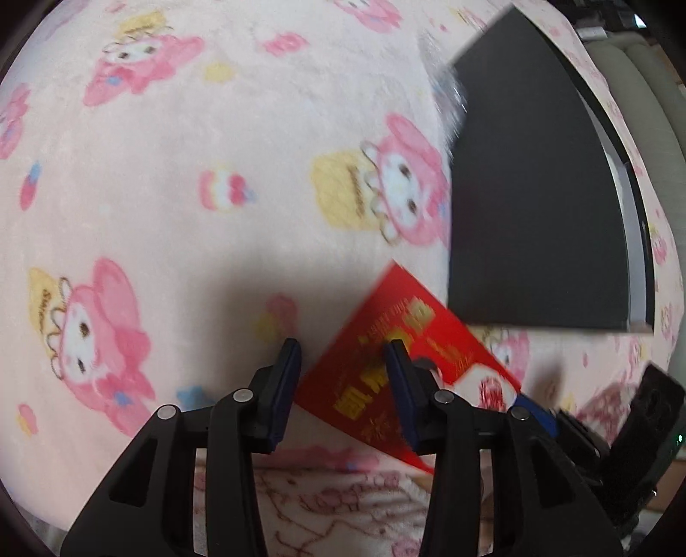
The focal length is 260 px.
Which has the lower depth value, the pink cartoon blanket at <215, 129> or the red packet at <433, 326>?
The pink cartoon blanket
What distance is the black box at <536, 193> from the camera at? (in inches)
3.8 in
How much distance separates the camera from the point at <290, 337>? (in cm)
11.5 cm
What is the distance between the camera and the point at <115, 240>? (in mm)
86 mm
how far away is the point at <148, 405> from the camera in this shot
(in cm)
8.9 cm
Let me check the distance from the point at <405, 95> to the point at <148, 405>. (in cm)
23.4 cm
